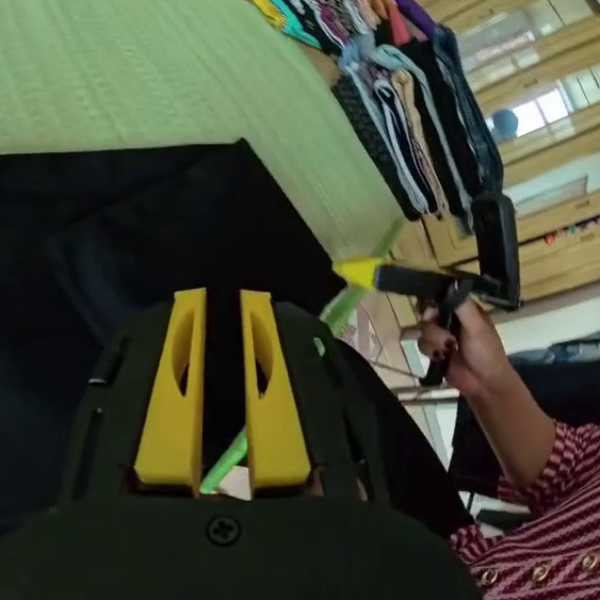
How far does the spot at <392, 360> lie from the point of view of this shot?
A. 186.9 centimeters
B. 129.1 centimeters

A

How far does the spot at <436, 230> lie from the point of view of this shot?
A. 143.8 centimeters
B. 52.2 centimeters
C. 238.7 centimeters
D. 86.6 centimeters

A

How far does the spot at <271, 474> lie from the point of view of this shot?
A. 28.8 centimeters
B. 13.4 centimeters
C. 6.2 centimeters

C

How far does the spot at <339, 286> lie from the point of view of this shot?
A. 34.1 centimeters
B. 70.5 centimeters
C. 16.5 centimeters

A

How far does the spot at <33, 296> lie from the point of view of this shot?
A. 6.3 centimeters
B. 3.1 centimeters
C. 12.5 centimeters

C

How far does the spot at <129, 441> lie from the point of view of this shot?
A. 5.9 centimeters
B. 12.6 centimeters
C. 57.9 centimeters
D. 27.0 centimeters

A

